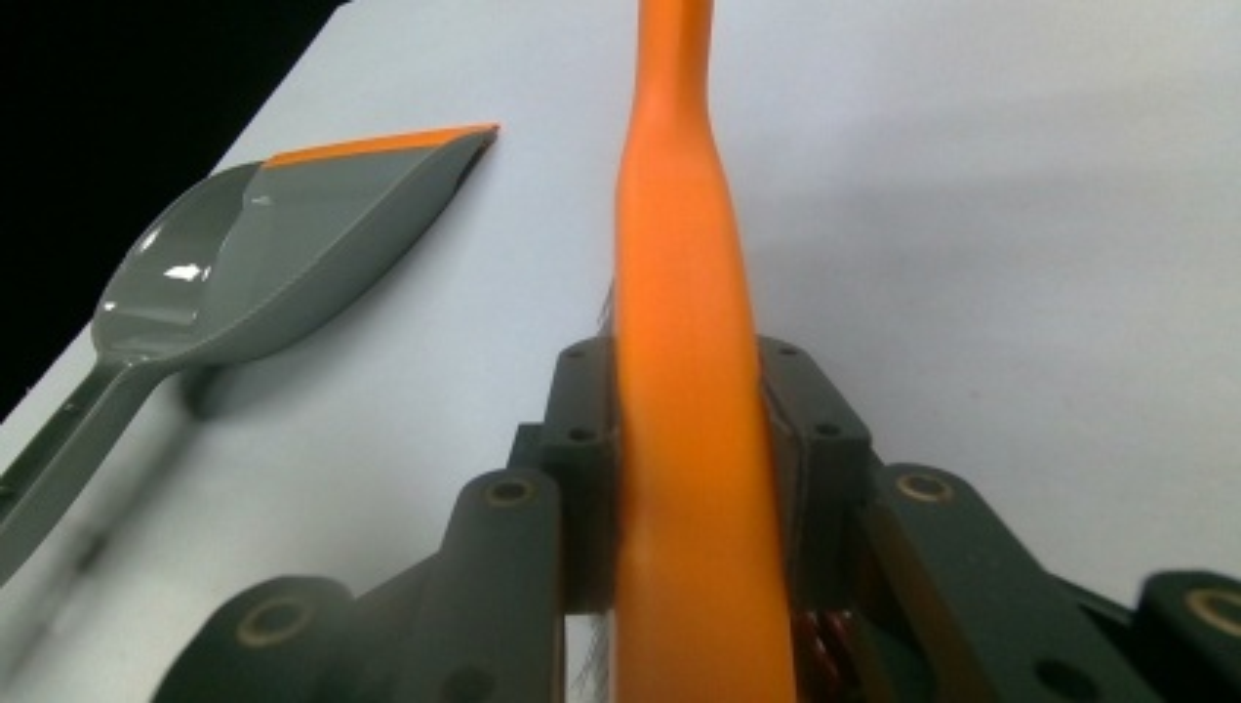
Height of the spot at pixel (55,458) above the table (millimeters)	37
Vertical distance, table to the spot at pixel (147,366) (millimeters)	30
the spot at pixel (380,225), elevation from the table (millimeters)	17
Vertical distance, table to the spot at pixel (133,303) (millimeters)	24
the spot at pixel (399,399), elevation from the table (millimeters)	0
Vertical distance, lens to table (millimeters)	134
